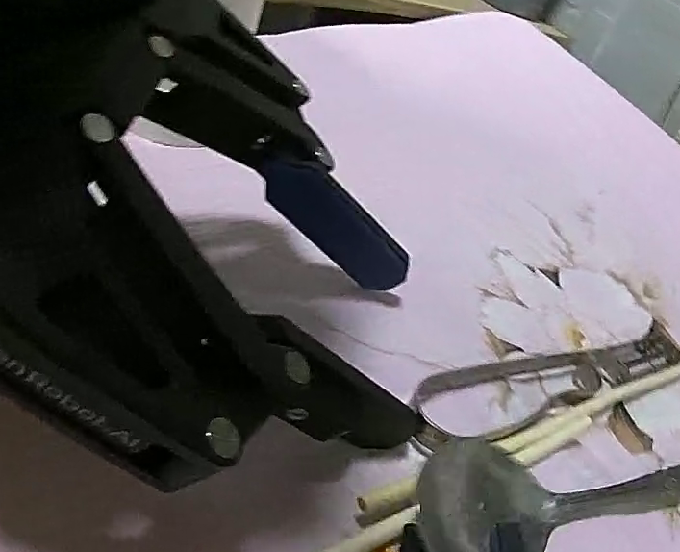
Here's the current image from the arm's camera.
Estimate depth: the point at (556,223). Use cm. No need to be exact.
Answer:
31 centimeters
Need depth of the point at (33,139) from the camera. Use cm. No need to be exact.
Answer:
9 centimeters
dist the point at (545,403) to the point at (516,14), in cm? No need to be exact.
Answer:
70 centimeters
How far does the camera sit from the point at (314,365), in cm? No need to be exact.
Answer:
13 centimeters
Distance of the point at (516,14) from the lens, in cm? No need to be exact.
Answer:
74 centimeters
